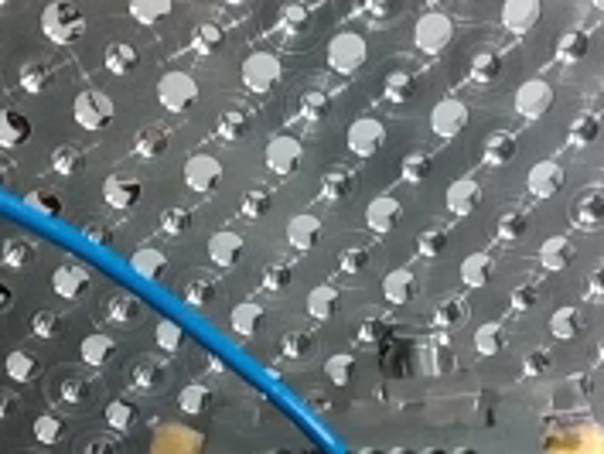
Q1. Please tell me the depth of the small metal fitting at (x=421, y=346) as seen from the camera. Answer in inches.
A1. It's roughly 9.7 in from the lens.

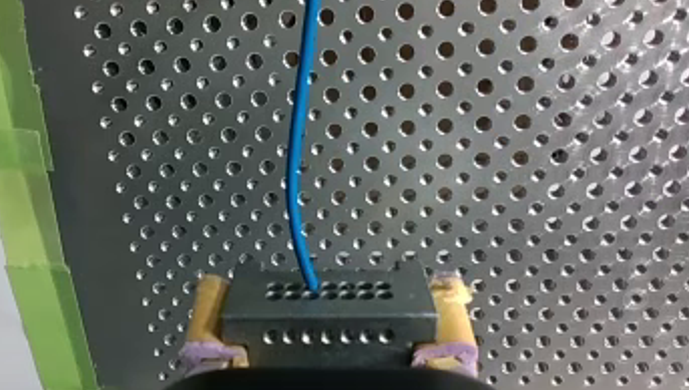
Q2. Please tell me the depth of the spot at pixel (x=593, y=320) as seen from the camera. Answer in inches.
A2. It's roughly 14.3 in from the lens.

